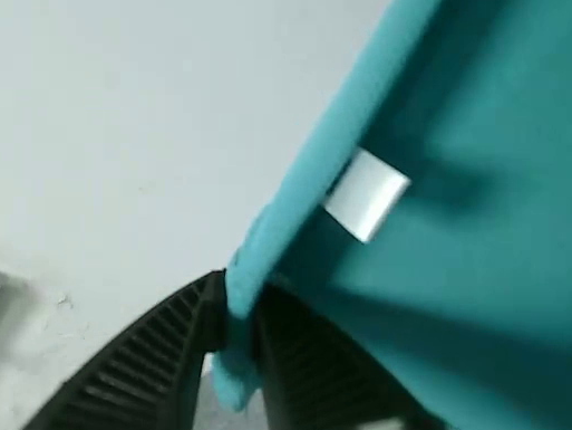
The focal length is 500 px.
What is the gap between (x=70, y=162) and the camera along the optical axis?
42.5 centimetres

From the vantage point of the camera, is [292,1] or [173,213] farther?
[173,213]

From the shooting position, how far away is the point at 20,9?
0.363 m

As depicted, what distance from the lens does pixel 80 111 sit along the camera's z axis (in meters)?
0.404

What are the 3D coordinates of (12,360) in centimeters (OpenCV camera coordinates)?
(-29.1, 15.4, 53.0)

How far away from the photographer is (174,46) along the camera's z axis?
0.387 metres

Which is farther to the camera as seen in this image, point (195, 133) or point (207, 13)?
point (195, 133)

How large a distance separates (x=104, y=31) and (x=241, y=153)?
0.146 metres

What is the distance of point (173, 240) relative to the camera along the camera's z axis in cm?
47.5

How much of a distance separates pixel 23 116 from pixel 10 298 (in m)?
0.193

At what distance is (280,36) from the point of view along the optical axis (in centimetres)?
39.2

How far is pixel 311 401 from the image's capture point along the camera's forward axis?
0.293 feet

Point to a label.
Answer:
(366,194)

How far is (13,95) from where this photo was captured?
0.392 meters

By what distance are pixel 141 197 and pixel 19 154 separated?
0.106 m

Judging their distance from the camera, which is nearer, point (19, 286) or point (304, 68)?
point (304, 68)

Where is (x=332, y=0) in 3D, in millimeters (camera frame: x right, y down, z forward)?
(36, -164, 382)

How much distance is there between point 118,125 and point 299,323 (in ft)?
1.132
